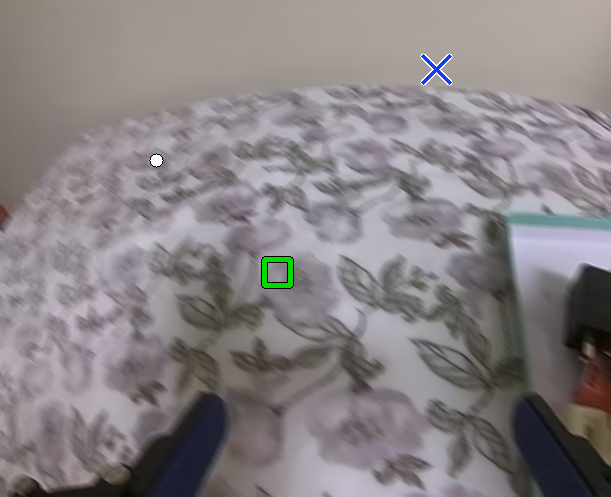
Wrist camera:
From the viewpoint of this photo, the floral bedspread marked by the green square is thirty-two centimetres away.
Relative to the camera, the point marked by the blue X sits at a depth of forty-nine centimetres.
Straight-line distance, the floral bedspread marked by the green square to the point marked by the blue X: forty centimetres.
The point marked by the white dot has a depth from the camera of fifty-two centimetres.
